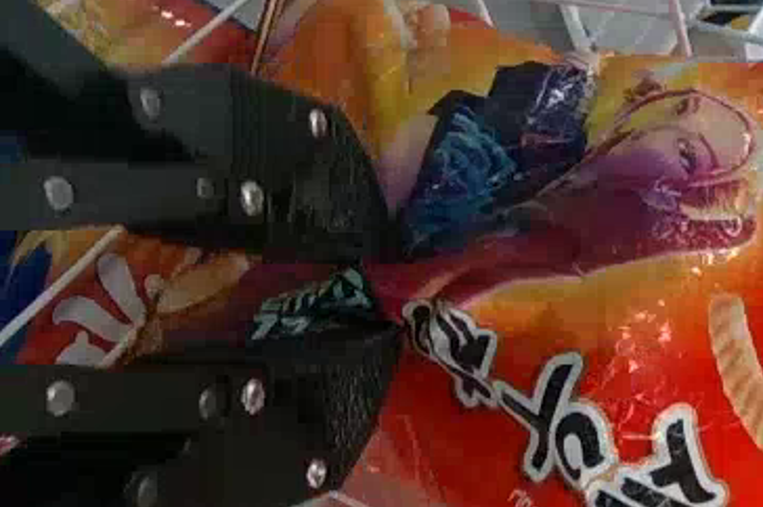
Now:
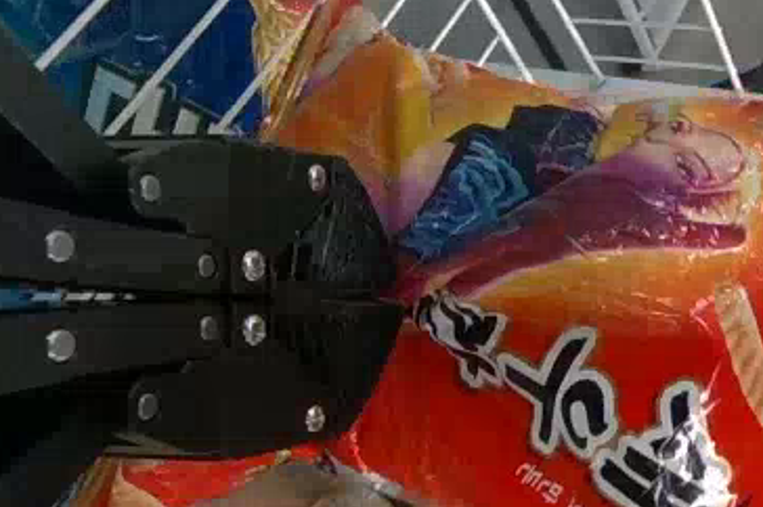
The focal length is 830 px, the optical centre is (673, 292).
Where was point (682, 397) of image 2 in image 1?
moved
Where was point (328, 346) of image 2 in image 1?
moved
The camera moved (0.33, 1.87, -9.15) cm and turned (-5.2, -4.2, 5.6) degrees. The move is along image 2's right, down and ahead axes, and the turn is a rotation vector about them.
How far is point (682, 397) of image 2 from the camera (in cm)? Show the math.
In image 1: it moved, so can't triangulate
Estimated depth ≈ 11.6 cm
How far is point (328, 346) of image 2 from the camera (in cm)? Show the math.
In image 1: it moved, so can't triangulate
Estimated depth ≈ 13.2 cm
